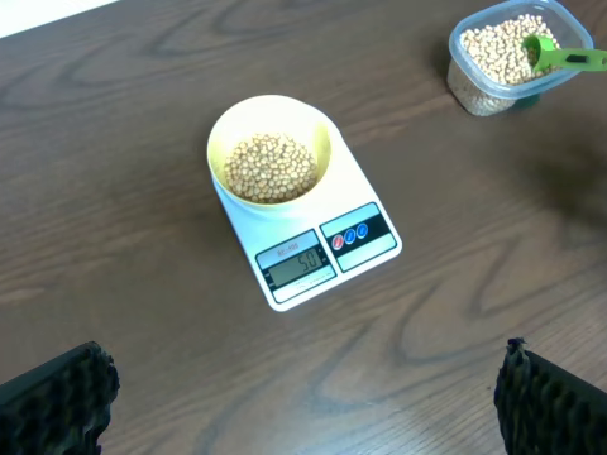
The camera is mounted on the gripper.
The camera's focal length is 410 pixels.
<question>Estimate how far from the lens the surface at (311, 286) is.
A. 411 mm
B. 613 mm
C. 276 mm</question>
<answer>A</answer>
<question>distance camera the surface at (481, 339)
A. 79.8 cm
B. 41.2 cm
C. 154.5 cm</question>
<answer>B</answer>
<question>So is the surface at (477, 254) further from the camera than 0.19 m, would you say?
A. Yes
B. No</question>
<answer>A</answer>
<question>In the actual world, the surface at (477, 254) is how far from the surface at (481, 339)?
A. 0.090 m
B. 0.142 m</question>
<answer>A</answer>
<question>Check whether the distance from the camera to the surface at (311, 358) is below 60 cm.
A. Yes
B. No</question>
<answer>A</answer>
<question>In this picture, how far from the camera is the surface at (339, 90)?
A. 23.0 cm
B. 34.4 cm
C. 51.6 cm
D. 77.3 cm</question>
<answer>C</answer>
